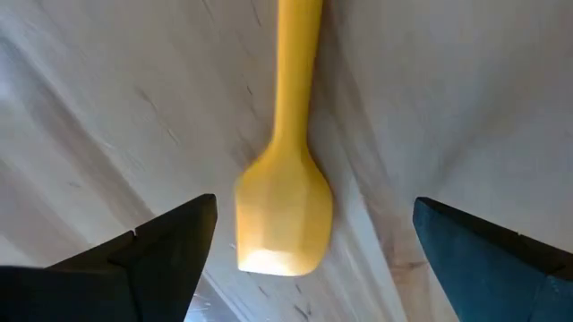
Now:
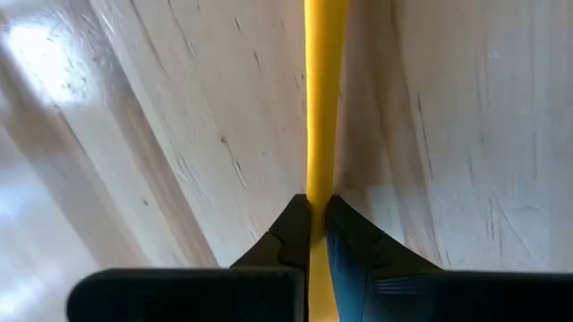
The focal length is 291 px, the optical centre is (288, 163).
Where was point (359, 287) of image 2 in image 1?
on the gripper
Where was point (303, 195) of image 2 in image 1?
moved
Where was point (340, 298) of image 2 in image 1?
on the gripper
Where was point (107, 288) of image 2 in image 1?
on the gripper
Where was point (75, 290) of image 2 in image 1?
on the gripper
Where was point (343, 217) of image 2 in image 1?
on the gripper
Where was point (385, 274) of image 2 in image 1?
on the gripper
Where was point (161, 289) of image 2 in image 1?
on the gripper
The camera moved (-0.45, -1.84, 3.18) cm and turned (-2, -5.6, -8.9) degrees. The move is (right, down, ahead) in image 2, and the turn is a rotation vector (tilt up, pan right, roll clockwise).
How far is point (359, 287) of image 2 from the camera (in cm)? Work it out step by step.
In image 1: it moves with the camera, so can't triangulate
Depth ≈ 6.5 cm
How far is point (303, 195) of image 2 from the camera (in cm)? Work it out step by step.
In image 1: it moved, so can't triangulate
Depth ≈ 10.7 cm
